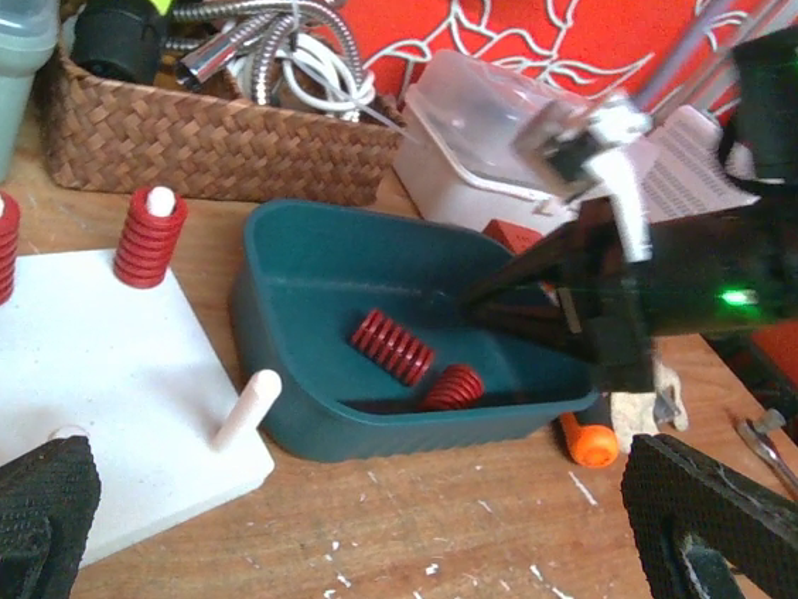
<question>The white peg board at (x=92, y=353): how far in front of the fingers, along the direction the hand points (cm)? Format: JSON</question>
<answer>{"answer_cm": 15.5}</answer>
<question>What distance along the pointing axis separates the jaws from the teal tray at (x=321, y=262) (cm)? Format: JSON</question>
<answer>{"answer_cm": 28.8}</answer>
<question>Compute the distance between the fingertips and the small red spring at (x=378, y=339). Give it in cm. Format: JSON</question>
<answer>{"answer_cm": 27.4}</answer>
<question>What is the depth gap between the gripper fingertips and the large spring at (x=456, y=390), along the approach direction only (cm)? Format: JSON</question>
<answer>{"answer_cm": 21.4}</answer>
